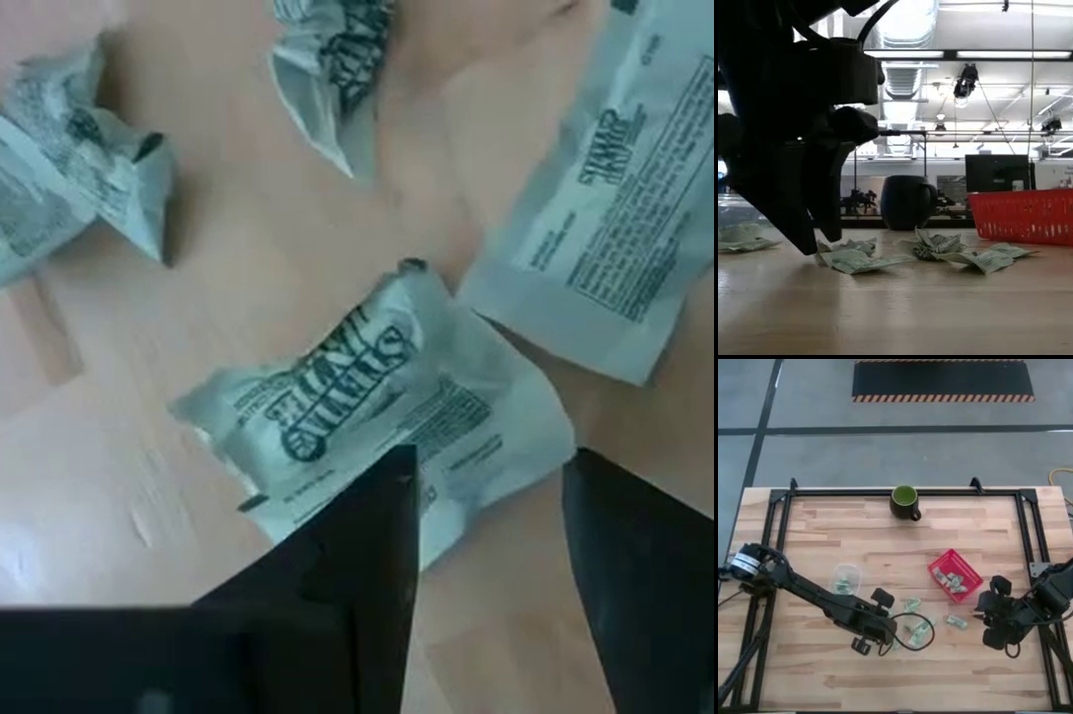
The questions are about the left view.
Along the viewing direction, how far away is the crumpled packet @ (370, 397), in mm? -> Somewhere near 113 millimeters.
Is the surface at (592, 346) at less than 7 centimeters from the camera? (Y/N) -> N
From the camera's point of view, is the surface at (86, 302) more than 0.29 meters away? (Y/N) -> N
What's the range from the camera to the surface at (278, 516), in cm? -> Its depth is about 12.4 centimeters.
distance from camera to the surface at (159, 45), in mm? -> About 132 millimeters.
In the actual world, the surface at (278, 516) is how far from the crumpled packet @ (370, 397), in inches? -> Roughly 1.2 inches.
